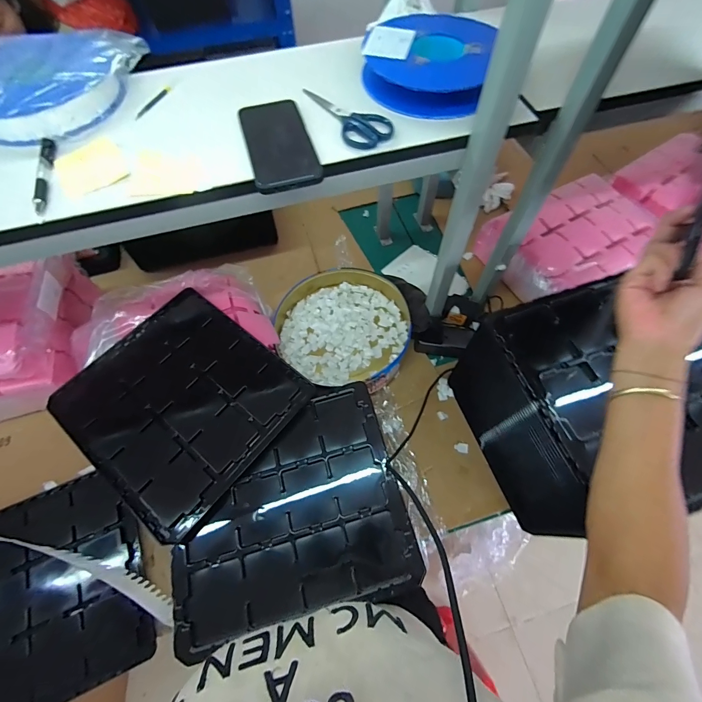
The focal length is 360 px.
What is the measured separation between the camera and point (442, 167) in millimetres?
504

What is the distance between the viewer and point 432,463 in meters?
0.723

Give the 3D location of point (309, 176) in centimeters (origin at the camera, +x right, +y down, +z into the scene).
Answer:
(-4.8, -20.3, 41.3)

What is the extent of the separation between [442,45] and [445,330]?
1.628 ft

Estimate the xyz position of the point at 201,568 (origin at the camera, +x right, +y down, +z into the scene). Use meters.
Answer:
(-0.229, 0.333, 0.543)

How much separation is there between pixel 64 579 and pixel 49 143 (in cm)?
69.2

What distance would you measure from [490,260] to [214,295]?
0.588 m

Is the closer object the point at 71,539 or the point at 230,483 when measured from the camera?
the point at 230,483

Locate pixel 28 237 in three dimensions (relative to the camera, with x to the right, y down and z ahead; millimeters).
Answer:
(-366, -129, 403)

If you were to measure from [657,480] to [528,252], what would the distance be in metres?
0.584

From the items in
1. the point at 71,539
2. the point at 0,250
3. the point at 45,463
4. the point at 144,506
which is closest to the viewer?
the point at 0,250

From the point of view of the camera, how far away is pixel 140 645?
1.938ft

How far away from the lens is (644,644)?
0.251 meters

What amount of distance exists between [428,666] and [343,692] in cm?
6.4

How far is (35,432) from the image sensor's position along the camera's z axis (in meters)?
0.767

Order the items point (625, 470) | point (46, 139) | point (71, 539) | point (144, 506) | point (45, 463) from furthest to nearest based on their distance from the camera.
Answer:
1. point (45, 463)
2. point (71, 539)
3. point (144, 506)
4. point (46, 139)
5. point (625, 470)

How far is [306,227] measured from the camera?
1.015m

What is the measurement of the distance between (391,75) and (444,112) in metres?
0.085

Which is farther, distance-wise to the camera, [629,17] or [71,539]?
[71,539]

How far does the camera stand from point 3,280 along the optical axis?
0.659 meters

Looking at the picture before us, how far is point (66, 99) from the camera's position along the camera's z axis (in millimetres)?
440

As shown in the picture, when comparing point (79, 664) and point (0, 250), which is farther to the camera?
point (79, 664)

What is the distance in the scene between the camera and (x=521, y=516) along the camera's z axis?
2.158ft
